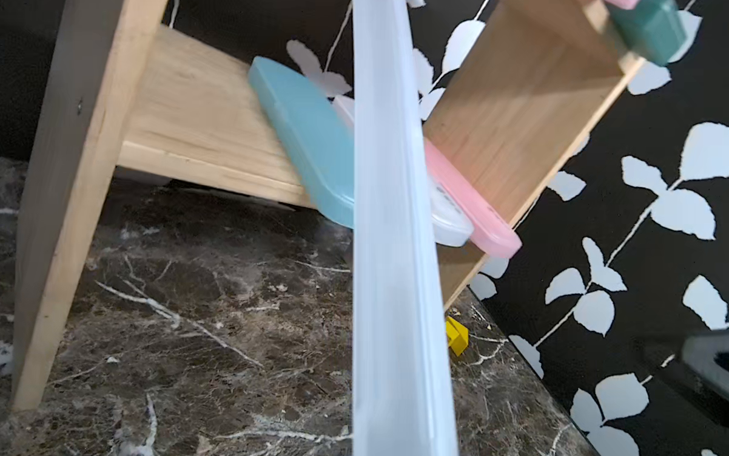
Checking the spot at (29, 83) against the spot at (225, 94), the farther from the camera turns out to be the spot at (29, 83).
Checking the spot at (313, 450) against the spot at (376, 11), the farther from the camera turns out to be the spot at (313, 450).
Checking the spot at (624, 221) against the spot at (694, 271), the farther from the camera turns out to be the spot at (624, 221).
